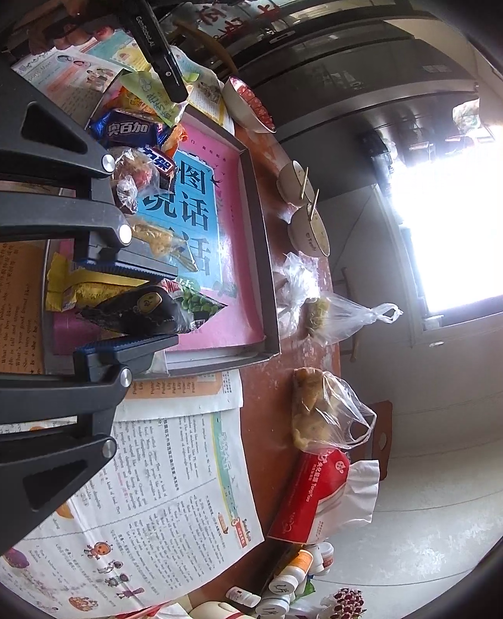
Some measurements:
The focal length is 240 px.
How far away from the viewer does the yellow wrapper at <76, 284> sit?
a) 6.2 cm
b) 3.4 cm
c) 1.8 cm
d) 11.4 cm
d
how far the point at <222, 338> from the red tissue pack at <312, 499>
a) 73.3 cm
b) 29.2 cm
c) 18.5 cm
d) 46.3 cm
b
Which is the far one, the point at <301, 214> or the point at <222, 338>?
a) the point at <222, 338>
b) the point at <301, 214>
b
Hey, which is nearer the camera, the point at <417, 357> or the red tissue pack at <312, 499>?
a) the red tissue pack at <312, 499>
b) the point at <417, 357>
a
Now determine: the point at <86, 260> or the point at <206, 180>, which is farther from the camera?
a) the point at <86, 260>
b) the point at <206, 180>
b
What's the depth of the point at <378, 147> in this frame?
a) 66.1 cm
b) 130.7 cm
a
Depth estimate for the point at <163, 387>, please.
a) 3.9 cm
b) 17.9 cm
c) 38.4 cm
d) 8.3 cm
b
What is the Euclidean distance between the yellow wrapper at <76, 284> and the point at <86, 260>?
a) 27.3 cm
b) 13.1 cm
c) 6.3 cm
c
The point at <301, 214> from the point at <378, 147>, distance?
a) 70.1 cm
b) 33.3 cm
a
